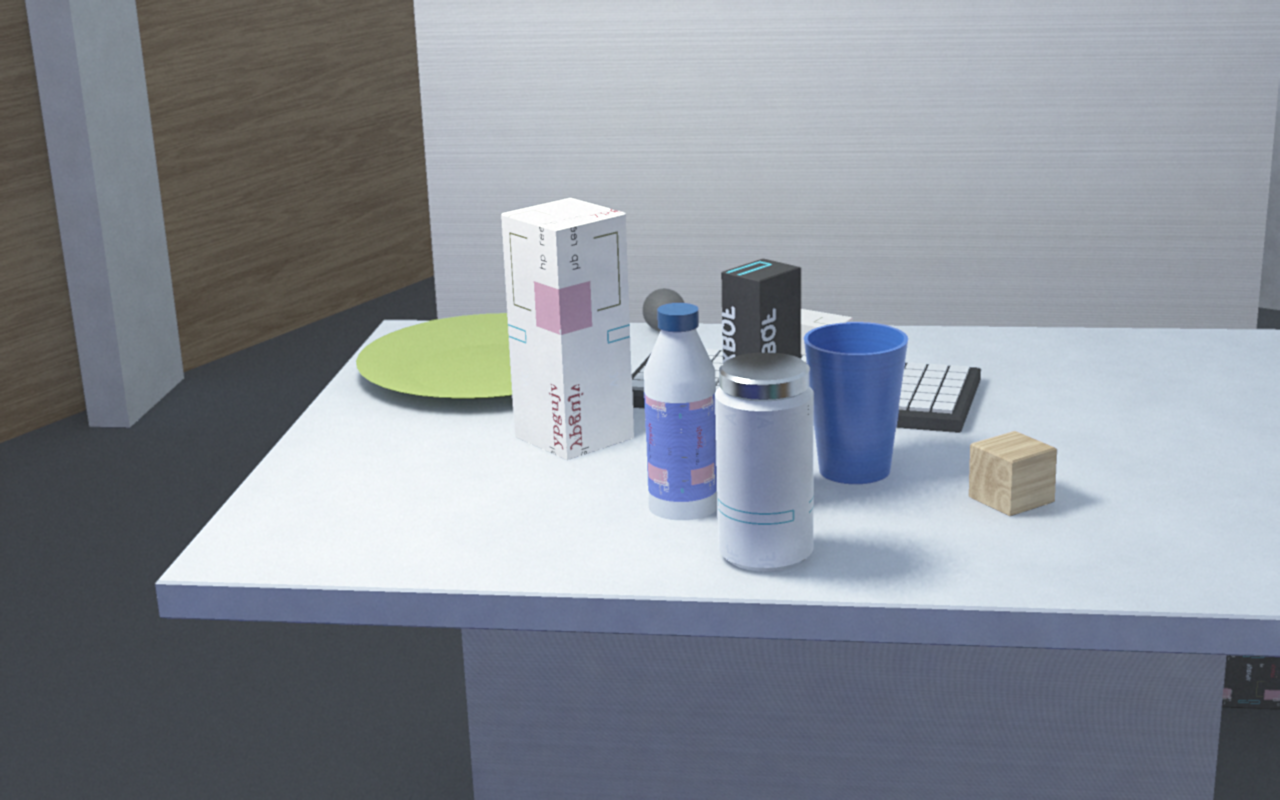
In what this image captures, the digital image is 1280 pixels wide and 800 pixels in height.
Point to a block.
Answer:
(1012, 473)

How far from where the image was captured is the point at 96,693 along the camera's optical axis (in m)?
2.953

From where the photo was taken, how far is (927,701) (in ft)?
7.107

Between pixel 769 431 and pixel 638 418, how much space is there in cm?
34.2

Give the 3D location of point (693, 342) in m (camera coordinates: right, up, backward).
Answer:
(0.039, 0.042, -1.295)

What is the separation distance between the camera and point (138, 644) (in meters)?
3.110

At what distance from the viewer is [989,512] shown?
1323 mm

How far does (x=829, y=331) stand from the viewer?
1400 millimetres

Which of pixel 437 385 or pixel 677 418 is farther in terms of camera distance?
pixel 437 385

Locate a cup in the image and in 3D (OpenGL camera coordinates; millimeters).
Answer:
(855,398), at (163, 1, -1347)

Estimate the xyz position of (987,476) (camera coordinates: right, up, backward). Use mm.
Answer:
(258, -57, -1325)

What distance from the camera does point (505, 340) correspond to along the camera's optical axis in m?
1.722

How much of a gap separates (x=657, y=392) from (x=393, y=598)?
241 millimetres

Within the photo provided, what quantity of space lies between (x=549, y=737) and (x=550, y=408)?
0.915 metres

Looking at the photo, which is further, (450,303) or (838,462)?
(450,303)

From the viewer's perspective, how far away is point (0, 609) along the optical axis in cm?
325.6

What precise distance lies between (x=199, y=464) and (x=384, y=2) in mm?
1569

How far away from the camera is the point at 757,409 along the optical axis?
1.195 meters

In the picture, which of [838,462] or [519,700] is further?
[519,700]
